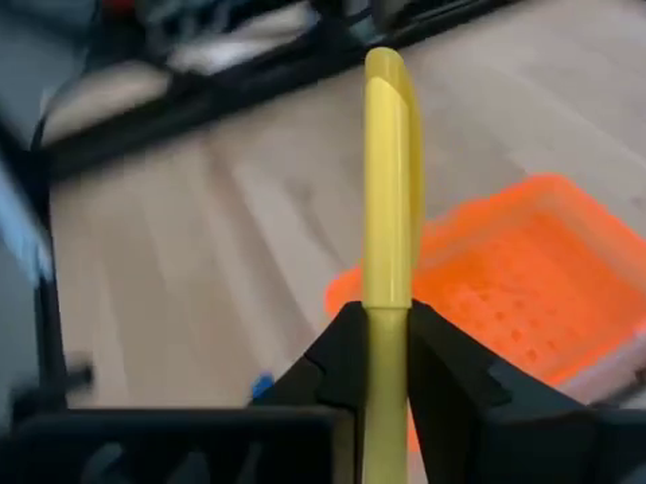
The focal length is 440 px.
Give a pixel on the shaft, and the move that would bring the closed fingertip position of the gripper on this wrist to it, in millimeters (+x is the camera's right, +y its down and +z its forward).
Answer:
[382,330], offset (-2, 1, -14)

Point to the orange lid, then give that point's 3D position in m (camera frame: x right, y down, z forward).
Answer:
(541, 291), at (0.155, 0.035, 0.299)

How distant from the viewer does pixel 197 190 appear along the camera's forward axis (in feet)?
1.38

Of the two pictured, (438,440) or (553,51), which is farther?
(553,51)

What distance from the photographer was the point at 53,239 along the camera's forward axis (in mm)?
413

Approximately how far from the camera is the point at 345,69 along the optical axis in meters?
0.49

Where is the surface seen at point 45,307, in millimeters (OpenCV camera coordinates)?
(-231, 54, 367)

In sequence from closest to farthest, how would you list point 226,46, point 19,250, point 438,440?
point 438,440
point 19,250
point 226,46

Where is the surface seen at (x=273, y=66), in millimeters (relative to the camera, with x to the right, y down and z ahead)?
(-55, -197, 490)

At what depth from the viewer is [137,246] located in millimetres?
390

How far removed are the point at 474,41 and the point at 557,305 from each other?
339mm

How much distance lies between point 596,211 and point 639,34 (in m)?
0.27

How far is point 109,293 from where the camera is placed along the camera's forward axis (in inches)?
14.40

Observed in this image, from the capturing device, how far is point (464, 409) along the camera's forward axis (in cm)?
6.2

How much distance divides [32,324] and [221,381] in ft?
0.57

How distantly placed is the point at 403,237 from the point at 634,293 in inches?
10.74

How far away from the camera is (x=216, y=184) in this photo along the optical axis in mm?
420

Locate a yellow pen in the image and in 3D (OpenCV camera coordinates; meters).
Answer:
(388, 202), at (0.015, -0.009, 0.102)

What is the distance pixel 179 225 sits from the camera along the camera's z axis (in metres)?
0.40

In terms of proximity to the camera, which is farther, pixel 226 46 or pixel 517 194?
pixel 226 46
